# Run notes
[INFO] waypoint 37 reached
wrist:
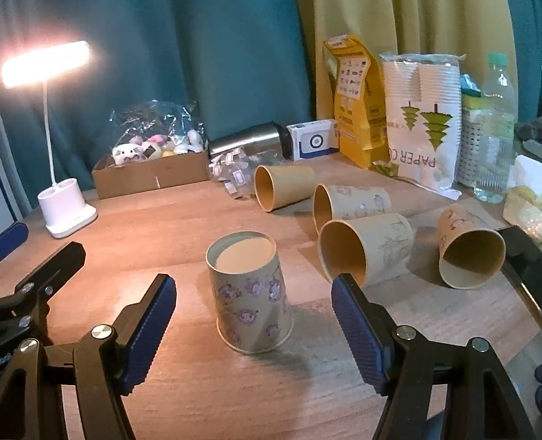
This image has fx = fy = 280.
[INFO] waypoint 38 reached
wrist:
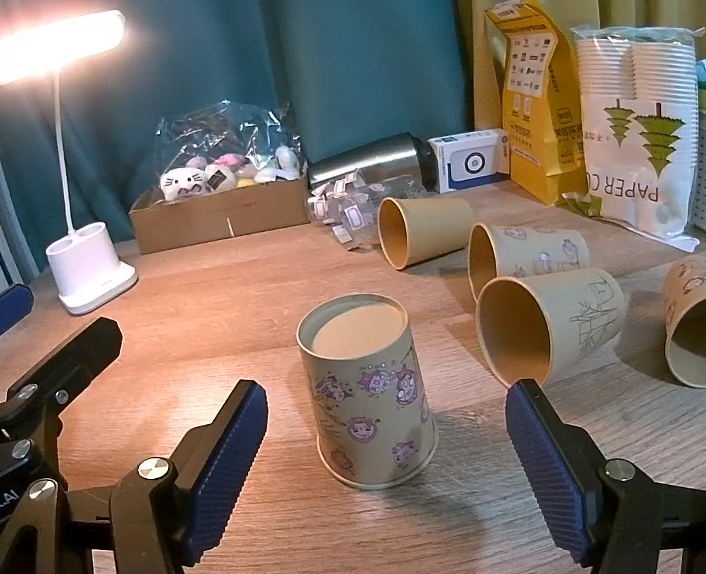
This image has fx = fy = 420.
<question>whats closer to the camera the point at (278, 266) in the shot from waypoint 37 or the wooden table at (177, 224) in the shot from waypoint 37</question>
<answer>The point at (278, 266) in the shot from waypoint 37.</answer>
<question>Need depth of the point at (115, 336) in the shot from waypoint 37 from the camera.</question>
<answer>73 mm.</answer>
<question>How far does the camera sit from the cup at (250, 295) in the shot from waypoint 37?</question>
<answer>187 mm.</answer>
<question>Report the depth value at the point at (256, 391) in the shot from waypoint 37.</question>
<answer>181 mm.</answer>
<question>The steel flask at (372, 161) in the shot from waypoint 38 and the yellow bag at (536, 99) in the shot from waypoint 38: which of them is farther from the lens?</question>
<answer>The steel flask.</answer>
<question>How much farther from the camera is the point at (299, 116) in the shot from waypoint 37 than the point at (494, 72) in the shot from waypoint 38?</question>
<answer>81 mm.</answer>
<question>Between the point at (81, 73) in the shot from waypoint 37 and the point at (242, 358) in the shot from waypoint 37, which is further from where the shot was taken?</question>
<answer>The point at (81, 73) in the shot from waypoint 37.</answer>
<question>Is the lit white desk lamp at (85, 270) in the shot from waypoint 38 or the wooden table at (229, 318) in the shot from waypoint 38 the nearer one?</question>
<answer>The wooden table.</answer>
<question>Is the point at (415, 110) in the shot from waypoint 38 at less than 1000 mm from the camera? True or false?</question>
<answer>True.</answer>
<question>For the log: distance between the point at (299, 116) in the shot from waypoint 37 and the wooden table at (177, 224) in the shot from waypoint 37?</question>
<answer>379 mm.</answer>
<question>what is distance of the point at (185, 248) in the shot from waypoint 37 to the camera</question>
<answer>354 mm.</answer>
